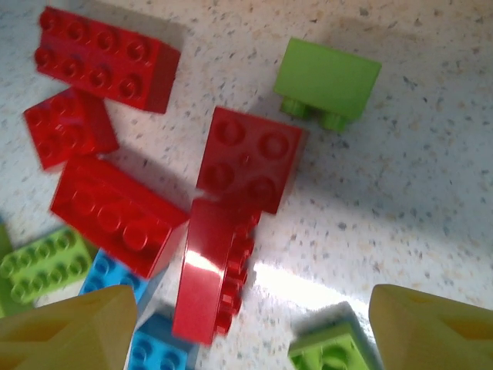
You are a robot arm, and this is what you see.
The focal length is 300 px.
To move the view from the lime-green rectangular brick at pixel 51,262 over to the blue brick at pixel 156,350, should the frame pan right or left?
A: right
B: left
Answer: A: right
Trading the positions of the blue brick at pixel 156,350 and the small lime-green brick at pixel 326,80, which of them, the blue brick at pixel 156,350 or the small lime-green brick at pixel 326,80, moves to the right?
A: the blue brick
B: the small lime-green brick
Answer: A: the blue brick
With fake shallow focus locked on the nearest part of the scene, which of the small lime-green brick at pixel 326,80 or the blue brick at pixel 156,350 would look softer?
A: the blue brick
B: the small lime-green brick
Answer: A: the blue brick
To line the small lime-green brick at pixel 326,80 up horizontally with the lime-green rectangular brick at pixel 51,262 in the image, which way should it not slide, left or right?
A: right
B: left
Answer: A: right
